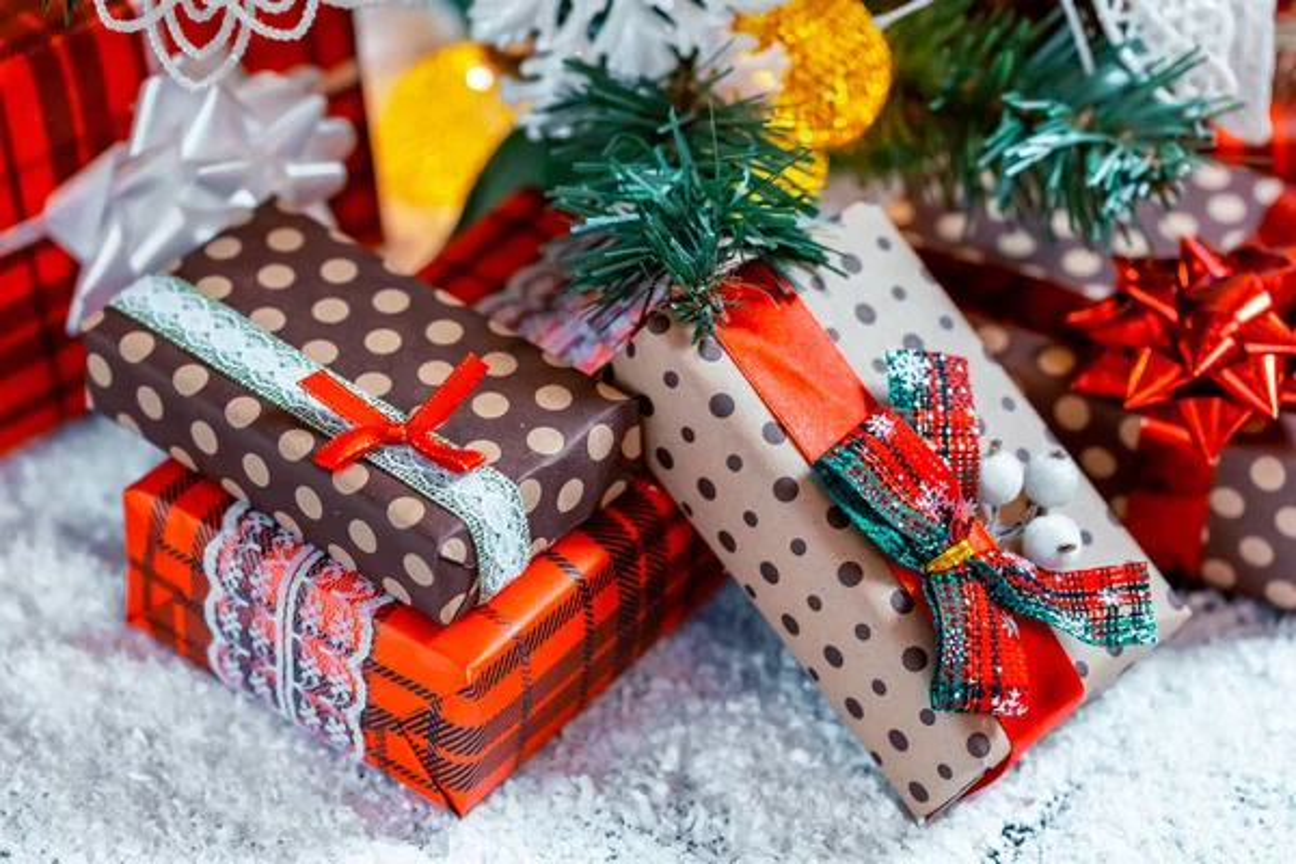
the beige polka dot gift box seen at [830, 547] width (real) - 3.8 inches.
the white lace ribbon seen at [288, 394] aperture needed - 0.6 inches.
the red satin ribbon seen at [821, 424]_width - 1.0 inches.
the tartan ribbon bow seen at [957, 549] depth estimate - 26.3 inches.
